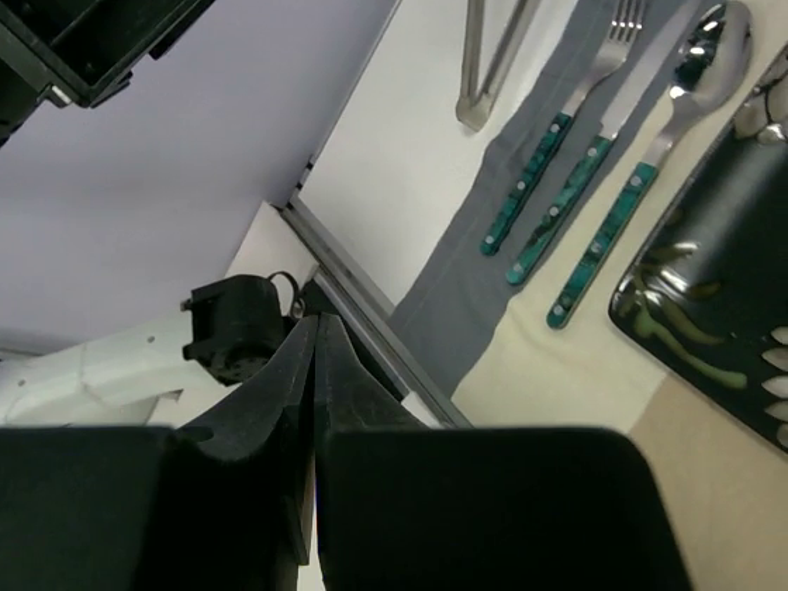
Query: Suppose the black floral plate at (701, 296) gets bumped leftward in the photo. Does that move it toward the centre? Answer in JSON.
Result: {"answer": "yes"}
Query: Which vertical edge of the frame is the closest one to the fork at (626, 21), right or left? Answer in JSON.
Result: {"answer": "right"}
